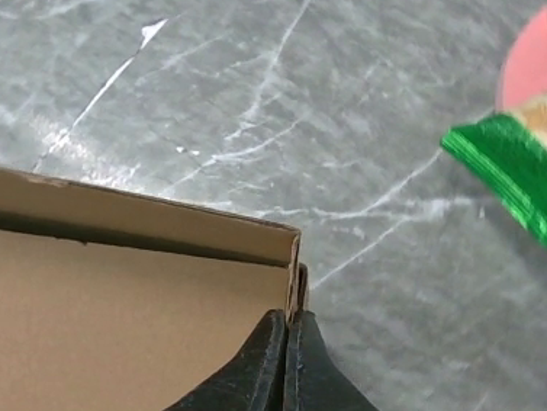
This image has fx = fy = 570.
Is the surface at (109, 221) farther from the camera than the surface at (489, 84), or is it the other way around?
The more distant is the surface at (489, 84).
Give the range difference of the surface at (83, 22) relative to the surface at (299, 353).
The surface at (83, 22) is 314 mm farther back.
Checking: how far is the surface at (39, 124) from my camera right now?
Approximately 400 mm.
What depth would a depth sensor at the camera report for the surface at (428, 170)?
Looks like 384 mm.
